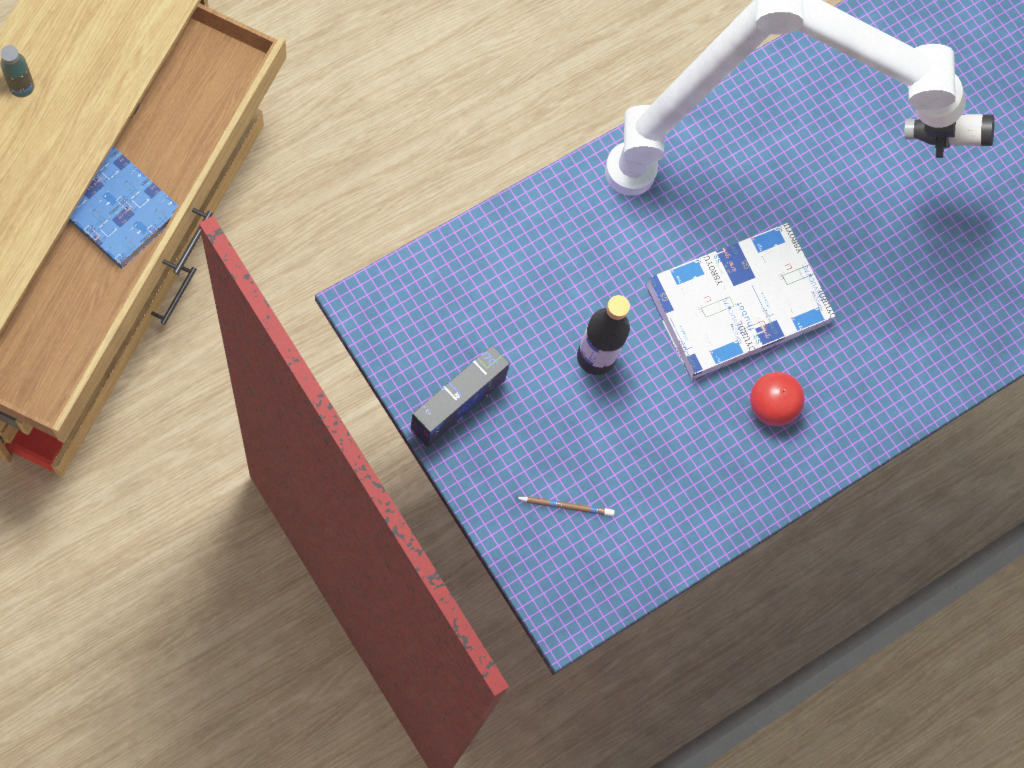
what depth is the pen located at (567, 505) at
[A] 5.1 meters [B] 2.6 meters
[B]
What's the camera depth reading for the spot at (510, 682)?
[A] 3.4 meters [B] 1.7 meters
[A]
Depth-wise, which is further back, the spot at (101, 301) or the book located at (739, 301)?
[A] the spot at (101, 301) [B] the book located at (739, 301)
[A]
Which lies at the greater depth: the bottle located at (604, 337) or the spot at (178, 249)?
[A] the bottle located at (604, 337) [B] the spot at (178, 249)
[B]
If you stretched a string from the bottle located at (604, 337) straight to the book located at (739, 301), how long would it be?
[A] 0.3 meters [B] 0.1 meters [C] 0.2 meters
[A]
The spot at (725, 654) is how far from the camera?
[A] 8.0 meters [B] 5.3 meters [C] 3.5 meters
[C]
